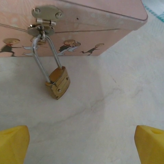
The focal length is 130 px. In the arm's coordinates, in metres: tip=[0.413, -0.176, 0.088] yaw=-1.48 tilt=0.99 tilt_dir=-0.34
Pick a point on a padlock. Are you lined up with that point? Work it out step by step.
Padlock: pixel (59, 83)
Where the gripper would land if it went straight down: (49, 135)
Error right in the image ~ -0.002 m
Error up in the image ~ 0.051 m
Image right, in the arm's axes = (cos(yaw), sin(yaw)) = (cos(-1.48), sin(-1.48)) = (0.091, -0.996)
Image up, in the arm's axes = (-sin(yaw), cos(yaw)) = (0.996, 0.091)
Move = error right * image right + error up * image up = -0.002 * (0.091, -0.996) + 0.051 * (0.996, 0.091) = (0.051, 0.007) m
New position = tip + move = (0.413, -0.176) + (0.051, 0.007) = (0.464, -0.169) m
Distance to move = sqrt(0.051**2 + 0.007**2) = 0.051 m
Lined up (within 0.02 m)? 0.051 >= 0.02, so no
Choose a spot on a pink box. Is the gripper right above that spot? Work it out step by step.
Pink box: pixel (86, 20)
Where the gripper would land if it went straight down: (49, 135)
Error right in the image ~ -0.003 m
Error up in the image ~ 0.091 m
Image right, in the arm's axes = (cos(yaw), sin(yaw)) = (cos(-1.48), sin(-1.48)) = (0.091, -0.996)
Image up, in the arm's axes = (-sin(yaw), cos(yaw)) = (0.996, 0.091)
Move = error right * image right + error up * image up = -0.003 * (0.091, -0.996) + 0.091 * (0.996, 0.091) = (0.090, 0.011) m
New position = tip + move = (0.413, -0.176) + (0.090, 0.011) = (0.503, -0.165) m
Distance to move = sqrt(0.090**2 + 0.011**2) = 0.091 m
Lined up (within 0.02 m)? 0.091 >= 0.02, so no
